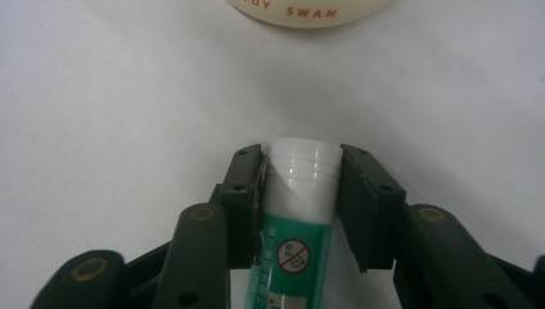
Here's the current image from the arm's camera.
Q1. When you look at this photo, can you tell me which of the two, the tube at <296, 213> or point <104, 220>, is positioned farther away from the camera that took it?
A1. point <104, 220>

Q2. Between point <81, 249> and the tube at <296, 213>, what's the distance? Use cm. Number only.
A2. 8.9

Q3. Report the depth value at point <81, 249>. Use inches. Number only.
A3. 4.3

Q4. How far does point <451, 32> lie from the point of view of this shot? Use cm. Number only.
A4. 11.6

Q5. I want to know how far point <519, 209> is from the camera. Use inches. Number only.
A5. 4.2

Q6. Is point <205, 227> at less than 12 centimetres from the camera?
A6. Yes.

